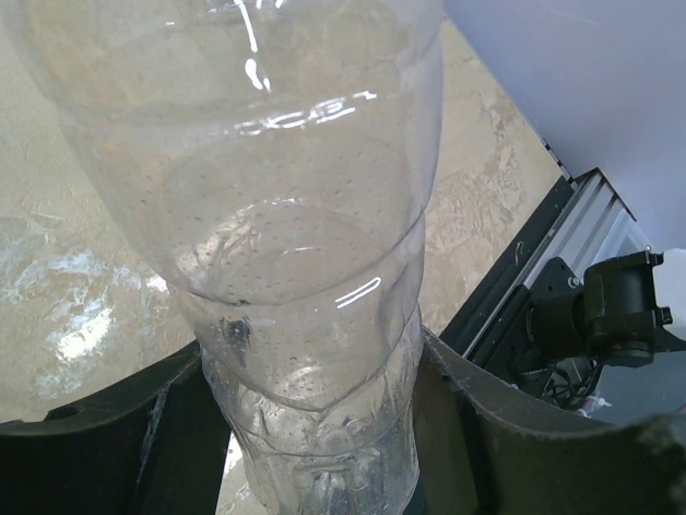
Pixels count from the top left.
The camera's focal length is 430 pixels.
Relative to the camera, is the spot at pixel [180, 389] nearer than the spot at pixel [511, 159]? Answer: yes
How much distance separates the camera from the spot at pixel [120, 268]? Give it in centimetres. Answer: 30.3cm
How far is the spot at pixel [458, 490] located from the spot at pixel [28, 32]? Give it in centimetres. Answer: 40.2cm
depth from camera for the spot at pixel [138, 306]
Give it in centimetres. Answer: 30.1cm
